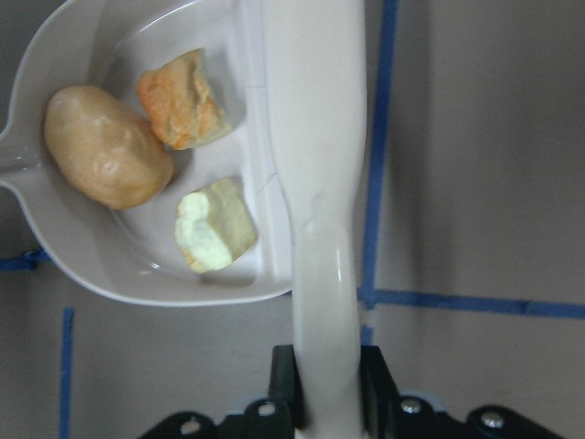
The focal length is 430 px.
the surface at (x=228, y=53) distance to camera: 30.5 centimeters
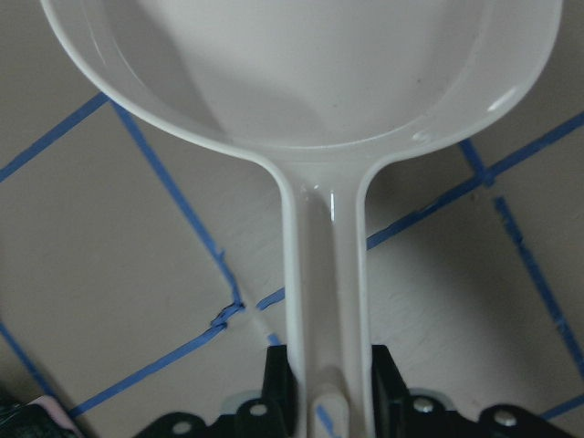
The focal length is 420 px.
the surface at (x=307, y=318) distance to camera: 15.1 centimeters
